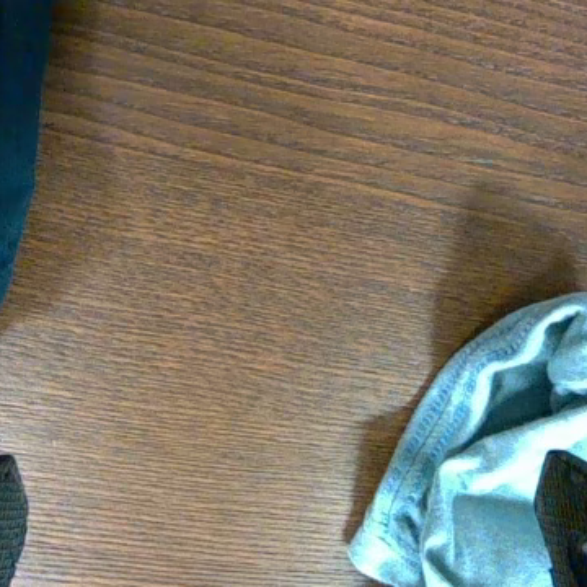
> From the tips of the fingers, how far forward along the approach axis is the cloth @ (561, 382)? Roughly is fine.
0.05 m or so.
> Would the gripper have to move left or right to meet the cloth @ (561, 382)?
I'm going with right.
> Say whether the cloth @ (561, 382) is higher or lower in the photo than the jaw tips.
In the photo, the cloth @ (561, 382) appears higher than the jaw tips.
